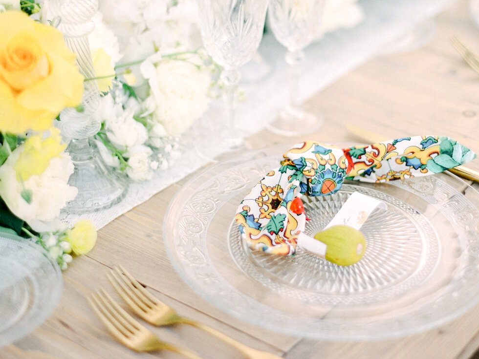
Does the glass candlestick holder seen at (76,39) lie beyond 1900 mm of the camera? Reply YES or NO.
NO.

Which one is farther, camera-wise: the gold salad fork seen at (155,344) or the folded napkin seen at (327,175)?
The folded napkin is the farther one.

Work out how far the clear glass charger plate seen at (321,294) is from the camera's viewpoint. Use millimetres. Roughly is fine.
Estimated at 969 mm.

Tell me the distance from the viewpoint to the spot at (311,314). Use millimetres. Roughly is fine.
Estimated at 948 mm.

